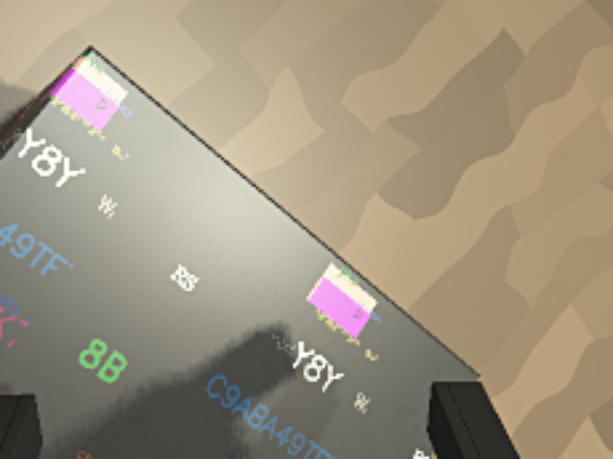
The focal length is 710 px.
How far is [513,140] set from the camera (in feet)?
0.97

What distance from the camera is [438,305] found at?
28.6 centimetres

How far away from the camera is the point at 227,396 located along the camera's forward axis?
141 millimetres

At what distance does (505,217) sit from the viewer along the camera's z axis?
29.7cm

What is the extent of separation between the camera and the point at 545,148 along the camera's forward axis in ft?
0.99

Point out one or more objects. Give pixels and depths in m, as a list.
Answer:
- box (150,388): 0.134 m
